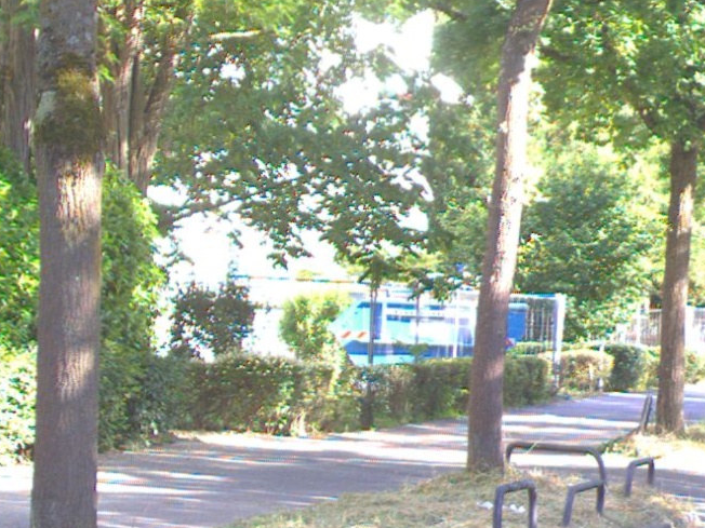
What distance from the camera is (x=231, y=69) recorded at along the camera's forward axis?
42557 mm

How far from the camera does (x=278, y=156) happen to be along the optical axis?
4965 centimetres

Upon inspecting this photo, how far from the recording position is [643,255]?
79594mm

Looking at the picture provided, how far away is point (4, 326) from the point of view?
33.2 metres

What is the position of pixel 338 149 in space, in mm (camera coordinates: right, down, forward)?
(-182, -1534, 50056)

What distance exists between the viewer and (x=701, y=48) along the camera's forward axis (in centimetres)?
4235

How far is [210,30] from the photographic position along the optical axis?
36.2 meters

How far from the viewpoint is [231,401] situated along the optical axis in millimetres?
45836

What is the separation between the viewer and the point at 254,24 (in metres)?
42.3

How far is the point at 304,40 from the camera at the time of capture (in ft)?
136
